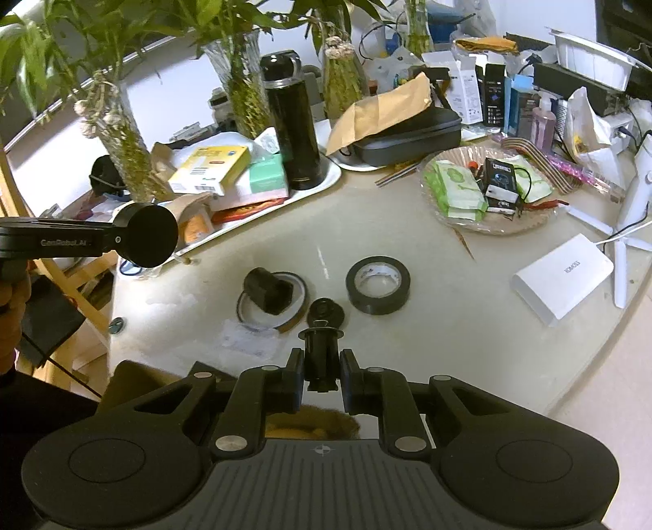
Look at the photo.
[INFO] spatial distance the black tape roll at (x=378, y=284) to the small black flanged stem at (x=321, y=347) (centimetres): 25
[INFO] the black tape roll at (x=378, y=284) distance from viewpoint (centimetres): 36
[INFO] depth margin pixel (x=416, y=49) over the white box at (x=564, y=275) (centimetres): 29
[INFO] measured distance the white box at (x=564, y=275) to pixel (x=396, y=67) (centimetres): 59
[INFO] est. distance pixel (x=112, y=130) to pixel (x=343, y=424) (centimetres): 60
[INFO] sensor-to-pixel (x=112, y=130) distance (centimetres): 42
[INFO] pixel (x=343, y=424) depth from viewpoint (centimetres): 20
